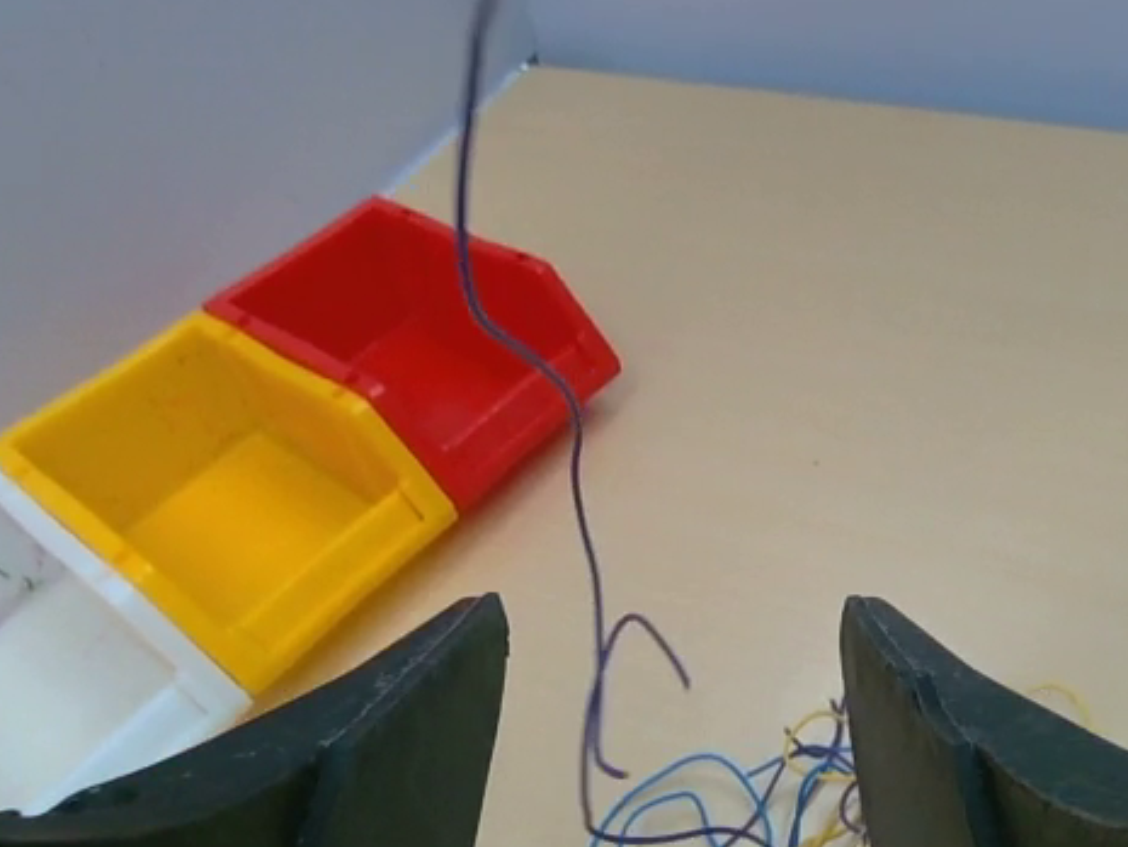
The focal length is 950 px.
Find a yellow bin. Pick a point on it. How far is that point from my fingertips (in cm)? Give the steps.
Where the fingertips would meet: pixel (670, 612), depth ≈ 14.9 cm
Yellow bin: pixel (229, 476), depth ≈ 51.4 cm
Ahead = object depth - fingertip depth = 51.4 - 14.9 = 36.5 cm
Right of the fingertips ≈ -25.5 cm
Down from the fingertips ≈ -3.4 cm
Distance = √(ahead² + right² + down²) = √(36.5² + (-25.5)² + (-3.4)²) = 44.7 cm
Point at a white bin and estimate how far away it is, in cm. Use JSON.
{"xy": [61, 688], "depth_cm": 43.6}
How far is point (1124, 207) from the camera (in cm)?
60.0
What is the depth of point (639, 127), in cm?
72.2
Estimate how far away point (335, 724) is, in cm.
9.2
